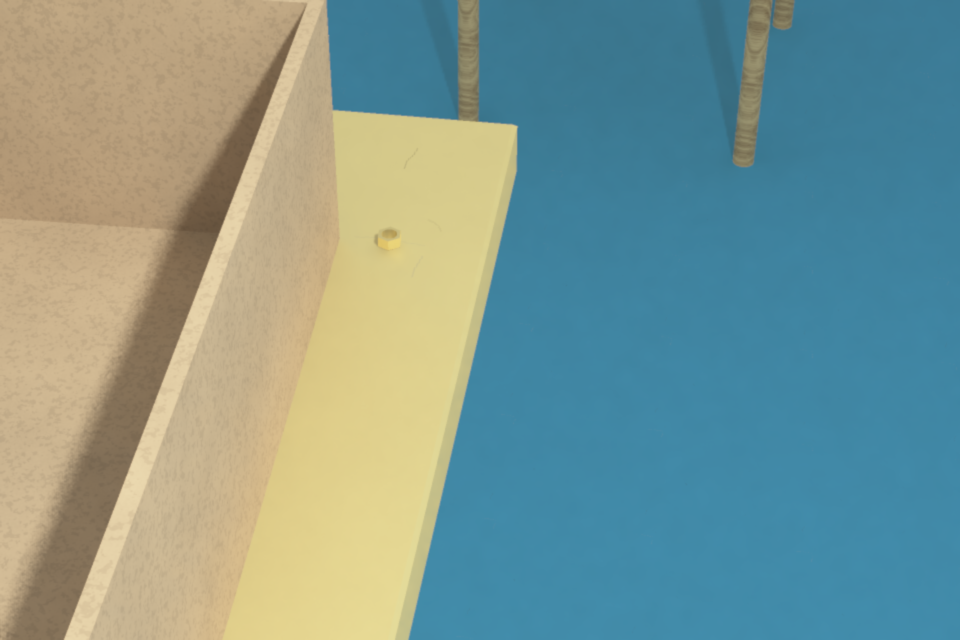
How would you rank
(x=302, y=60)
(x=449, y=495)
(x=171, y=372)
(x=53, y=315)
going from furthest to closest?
(x=449, y=495)
(x=53, y=315)
(x=302, y=60)
(x=171, y=372)

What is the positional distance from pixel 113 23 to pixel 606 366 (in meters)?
1.378

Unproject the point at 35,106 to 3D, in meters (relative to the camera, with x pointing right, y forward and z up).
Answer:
(-0.188, 0.762, 0.090)

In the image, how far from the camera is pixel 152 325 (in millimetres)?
743

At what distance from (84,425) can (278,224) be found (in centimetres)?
11.5

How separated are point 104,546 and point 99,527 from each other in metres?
0.174

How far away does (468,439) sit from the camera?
1970 millimetres

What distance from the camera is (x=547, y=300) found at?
85.17 inches

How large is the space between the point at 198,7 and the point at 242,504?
0.701 ft

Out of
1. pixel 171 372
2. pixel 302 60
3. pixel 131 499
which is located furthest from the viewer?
pixel 302 60

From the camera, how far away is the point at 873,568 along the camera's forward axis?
1821mm

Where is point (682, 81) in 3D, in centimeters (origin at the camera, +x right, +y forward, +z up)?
(28.8, 255.9, 33.9)

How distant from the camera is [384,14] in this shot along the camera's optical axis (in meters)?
2.707

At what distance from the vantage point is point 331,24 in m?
2.683

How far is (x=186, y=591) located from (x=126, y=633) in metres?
0.066

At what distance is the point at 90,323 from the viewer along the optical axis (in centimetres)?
74.4

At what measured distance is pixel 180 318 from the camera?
2.449 feet

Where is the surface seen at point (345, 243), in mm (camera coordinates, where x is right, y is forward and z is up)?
(-59, 793, 34)

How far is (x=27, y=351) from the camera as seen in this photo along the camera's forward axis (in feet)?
2.393

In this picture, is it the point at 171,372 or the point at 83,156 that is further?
the point at 83,156

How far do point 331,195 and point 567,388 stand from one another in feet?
4.225

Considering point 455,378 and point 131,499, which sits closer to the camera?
point 131,499

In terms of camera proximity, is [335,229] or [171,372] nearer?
[171,372]
